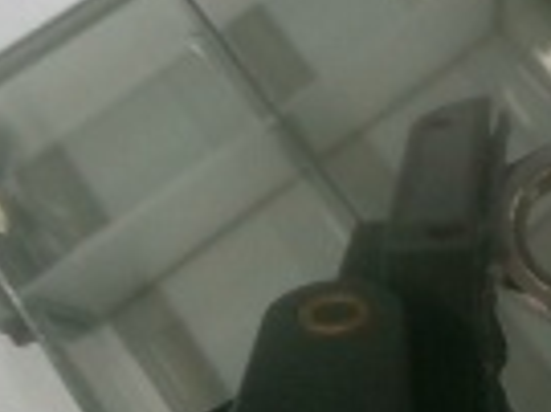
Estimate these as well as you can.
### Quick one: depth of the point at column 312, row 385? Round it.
The camera is 3 in from the point at column 312, row 385.

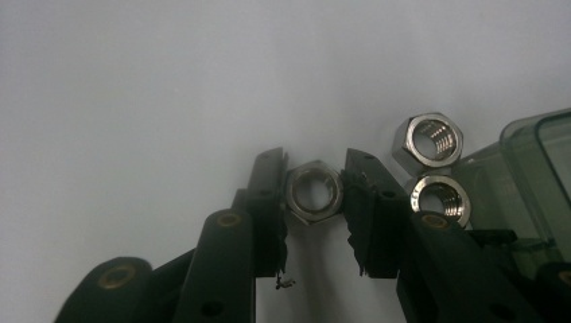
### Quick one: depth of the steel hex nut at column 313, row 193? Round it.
The camera is 4 in from the steel hex nut at column 313, row 193.

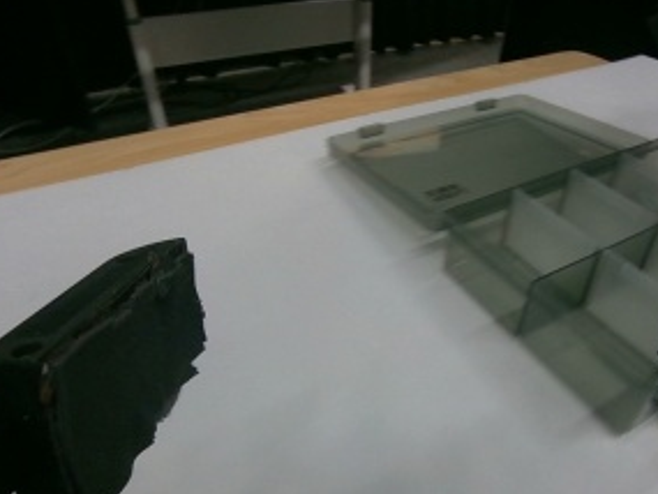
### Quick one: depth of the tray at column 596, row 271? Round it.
The camera is 9 in from the tray at column 596, row 271.

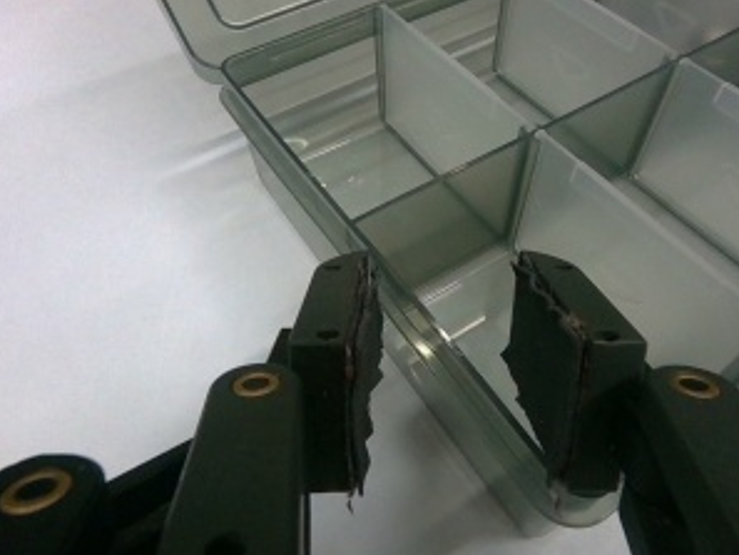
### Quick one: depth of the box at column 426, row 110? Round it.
The camera is 6 in from the box at column 426, row 110.

